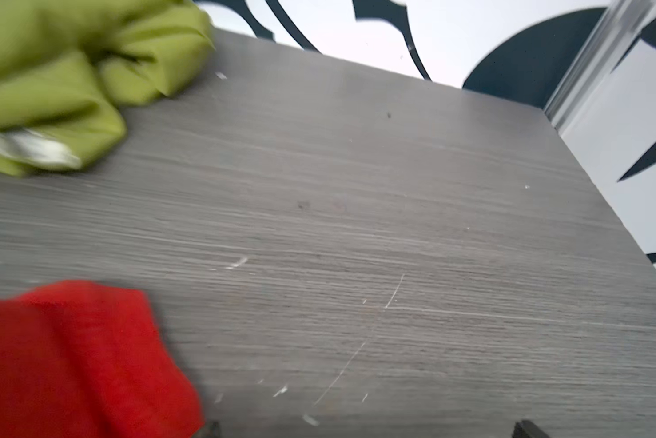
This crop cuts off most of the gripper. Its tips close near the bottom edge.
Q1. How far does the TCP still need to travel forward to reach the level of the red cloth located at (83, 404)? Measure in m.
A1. 0.017

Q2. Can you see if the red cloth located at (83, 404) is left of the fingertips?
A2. yes

